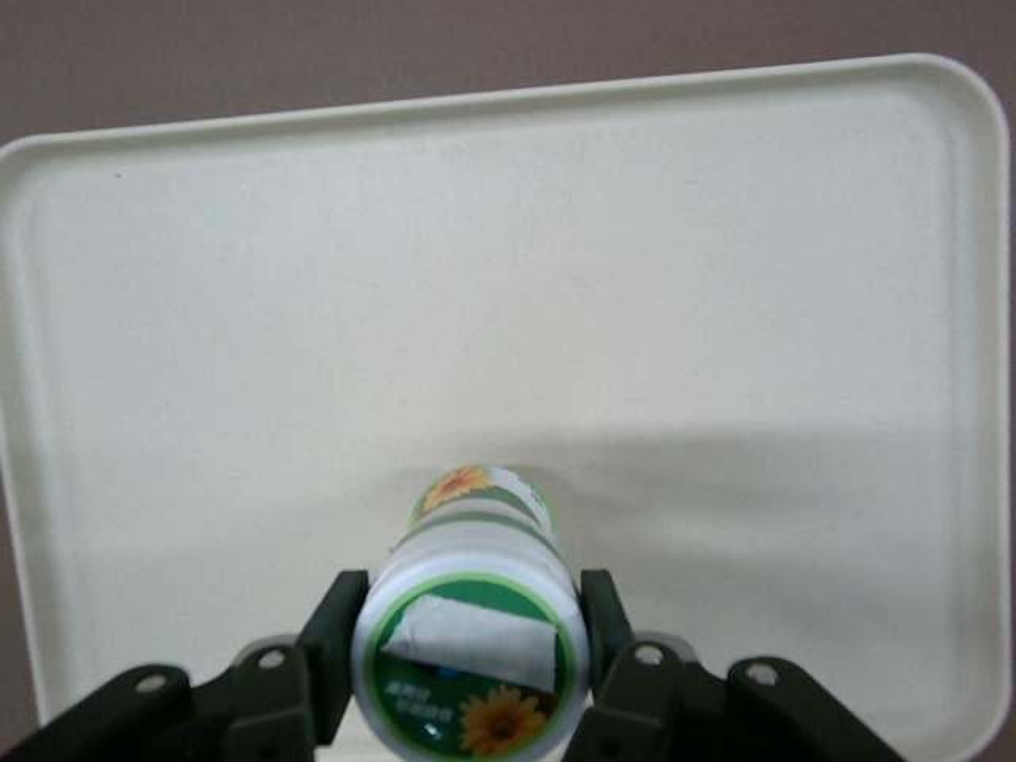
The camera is 23.9 cm above the table.
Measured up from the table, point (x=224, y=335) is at 0.0 cm.
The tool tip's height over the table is 8.9 cm.
